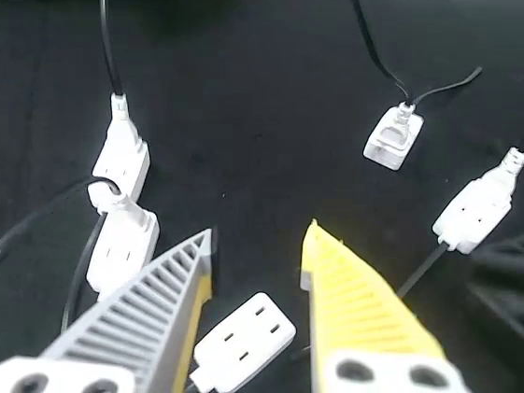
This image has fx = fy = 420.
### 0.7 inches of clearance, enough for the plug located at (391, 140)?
no

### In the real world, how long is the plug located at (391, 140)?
2.0 inches

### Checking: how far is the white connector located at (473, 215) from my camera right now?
10.7 inches

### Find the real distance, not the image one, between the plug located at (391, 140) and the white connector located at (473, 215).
3.1 inches

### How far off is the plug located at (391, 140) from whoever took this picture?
12.7 inches

